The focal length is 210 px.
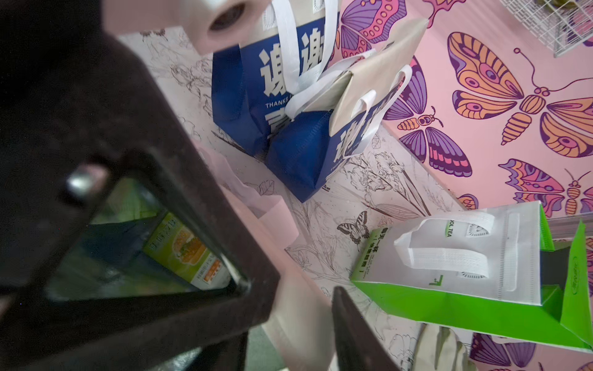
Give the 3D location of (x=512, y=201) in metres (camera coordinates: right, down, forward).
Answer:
(0.589, 0.047, 0.554)

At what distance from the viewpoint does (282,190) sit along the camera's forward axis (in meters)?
0.431

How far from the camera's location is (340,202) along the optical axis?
47.1 centimetres

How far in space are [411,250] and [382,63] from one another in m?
0.223

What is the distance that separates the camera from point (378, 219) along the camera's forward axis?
494 millimetres

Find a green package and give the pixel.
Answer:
[189,254]

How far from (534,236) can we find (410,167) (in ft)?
1.284

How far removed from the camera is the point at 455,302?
0.874 ft

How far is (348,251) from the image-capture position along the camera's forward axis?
44.1 cm

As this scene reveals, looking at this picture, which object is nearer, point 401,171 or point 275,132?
point 275,132

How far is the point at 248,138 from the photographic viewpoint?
376 mm

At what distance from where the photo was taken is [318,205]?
0.451 metres

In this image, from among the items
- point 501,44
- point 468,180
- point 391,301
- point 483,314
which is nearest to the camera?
point 483,314

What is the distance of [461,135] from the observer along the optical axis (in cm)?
53.0

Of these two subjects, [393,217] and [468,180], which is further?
[468,180]

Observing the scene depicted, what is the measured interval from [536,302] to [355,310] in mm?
231

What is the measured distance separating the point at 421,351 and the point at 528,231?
0.324 m

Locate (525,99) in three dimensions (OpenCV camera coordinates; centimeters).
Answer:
(47.5, -15.7, 42.2)
